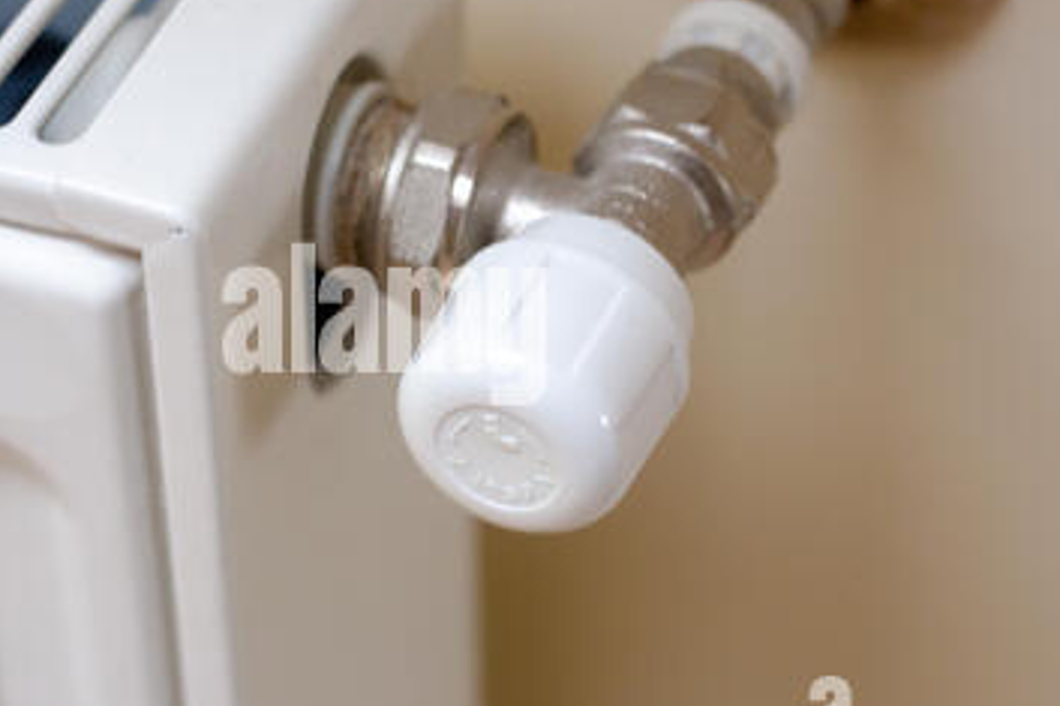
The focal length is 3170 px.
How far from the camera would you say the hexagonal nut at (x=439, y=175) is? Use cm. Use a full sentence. From the lens, the hexagonal nut at (x=439, y=175) is about 51.0 centimetres away.
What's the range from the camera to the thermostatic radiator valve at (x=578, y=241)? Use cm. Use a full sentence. The z-distance from the camera to the thermostatic radiator valve at (x=578, y=241) is 47.7 centimetres.
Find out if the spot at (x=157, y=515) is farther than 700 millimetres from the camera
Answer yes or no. no
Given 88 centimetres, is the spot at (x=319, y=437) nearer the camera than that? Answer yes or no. yes
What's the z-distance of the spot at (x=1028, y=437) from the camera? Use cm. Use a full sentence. The z-distance from the camera to the spot at (x=1028, y=437) is 61.6 centimetres.
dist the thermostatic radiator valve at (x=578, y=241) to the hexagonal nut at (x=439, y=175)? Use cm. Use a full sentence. The straight-line distance between the thermostatic radiator valve at (x=578, y=241) and the hexagonal nut at (x=439, y=175) is 4.1 centimetres.
